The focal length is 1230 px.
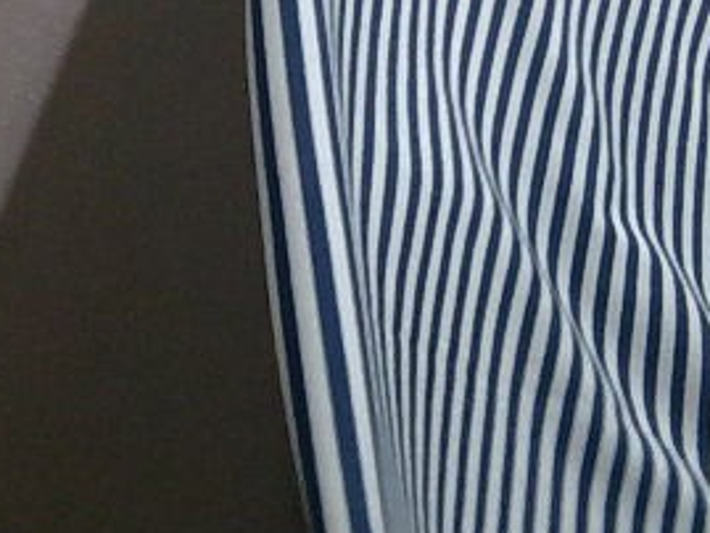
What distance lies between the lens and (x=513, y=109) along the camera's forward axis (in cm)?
32.3

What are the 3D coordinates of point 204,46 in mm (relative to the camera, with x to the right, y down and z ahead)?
(-33, -48, 263)

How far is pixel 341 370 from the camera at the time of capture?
189 millimetres

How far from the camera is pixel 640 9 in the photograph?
14.01 inches

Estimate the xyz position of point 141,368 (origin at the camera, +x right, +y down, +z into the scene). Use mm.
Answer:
(-43, 20, 249)

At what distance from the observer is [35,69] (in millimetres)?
243

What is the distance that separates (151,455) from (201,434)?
12mm

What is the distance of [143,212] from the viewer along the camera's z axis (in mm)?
252

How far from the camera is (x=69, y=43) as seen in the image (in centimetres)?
24.7

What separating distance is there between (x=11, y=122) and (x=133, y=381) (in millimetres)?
57

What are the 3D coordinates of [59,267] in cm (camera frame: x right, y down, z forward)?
(-5.8, 0.0, 24.2)

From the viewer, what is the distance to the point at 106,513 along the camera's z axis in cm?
24.3

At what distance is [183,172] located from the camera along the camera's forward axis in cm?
25.8

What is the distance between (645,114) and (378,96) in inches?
3.54

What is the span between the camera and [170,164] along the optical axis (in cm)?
25.6
